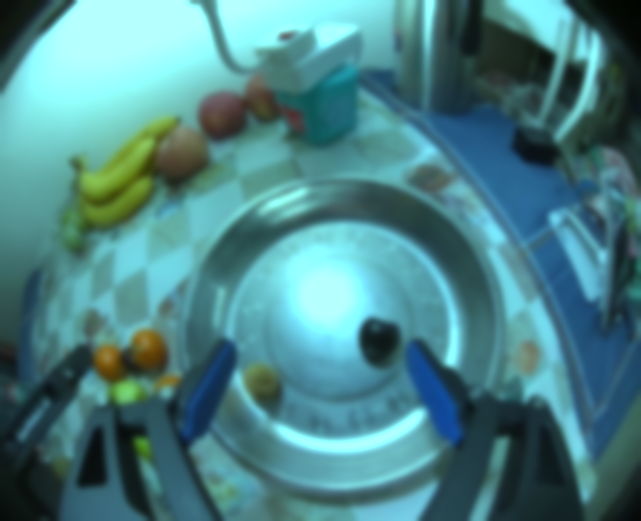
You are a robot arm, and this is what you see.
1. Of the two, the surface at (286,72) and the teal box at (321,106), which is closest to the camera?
surface at (286,72)
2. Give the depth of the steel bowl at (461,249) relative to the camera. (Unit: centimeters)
16.3
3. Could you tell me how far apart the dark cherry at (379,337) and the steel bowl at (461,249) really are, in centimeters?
9.2
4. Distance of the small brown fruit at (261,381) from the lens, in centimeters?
15.4
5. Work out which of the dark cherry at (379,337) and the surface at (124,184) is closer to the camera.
dark cherry at (379,337)
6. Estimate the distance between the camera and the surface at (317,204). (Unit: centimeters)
20.6
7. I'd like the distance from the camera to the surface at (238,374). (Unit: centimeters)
17.5
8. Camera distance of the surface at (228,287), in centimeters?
19.8
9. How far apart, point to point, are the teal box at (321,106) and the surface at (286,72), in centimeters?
5.9
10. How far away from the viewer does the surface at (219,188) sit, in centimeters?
25.7
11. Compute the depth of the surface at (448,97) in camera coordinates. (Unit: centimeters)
24.6
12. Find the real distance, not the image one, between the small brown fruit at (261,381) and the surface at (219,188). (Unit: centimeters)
21.7
